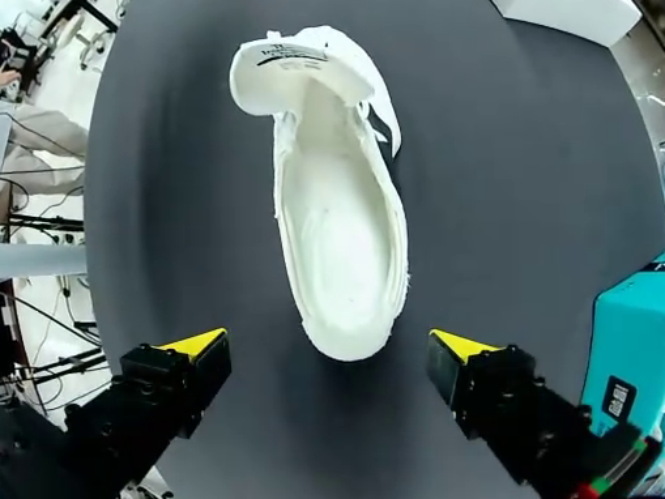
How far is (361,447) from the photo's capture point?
25.3 centimetres

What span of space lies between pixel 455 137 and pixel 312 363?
268mm

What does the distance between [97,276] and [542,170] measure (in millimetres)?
588

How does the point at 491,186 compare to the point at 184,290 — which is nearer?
the point at 491,186

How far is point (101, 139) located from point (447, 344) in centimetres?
48.8

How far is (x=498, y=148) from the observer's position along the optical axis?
9.29 inches

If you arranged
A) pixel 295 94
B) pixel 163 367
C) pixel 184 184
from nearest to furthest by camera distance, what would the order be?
pixel 163 367
pixel 295 94
pixel 184 184

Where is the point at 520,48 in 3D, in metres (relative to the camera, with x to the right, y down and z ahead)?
(0.256, -0.264, 0.227)

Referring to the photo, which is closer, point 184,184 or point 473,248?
point 473,248

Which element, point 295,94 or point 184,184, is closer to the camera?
point 295,94

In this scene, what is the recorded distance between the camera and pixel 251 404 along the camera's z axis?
0.26 metres

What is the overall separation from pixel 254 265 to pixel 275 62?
193 mm

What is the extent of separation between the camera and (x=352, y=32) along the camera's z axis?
24.9cm

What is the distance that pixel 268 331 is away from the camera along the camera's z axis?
26.0cm

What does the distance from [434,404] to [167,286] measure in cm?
32.0

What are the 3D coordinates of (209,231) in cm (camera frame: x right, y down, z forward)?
(-12.7, -1.7, 26.5)

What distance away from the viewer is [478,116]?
9.35 inches

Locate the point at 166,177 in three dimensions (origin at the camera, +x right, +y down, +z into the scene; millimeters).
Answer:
(-194, -82, 270)

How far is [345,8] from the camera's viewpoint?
24.9cm

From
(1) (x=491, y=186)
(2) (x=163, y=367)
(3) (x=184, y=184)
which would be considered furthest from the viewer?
(3) (x=184, y=184)

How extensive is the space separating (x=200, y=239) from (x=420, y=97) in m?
0.28

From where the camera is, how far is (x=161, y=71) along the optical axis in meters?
0.27

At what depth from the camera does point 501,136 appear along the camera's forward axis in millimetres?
235
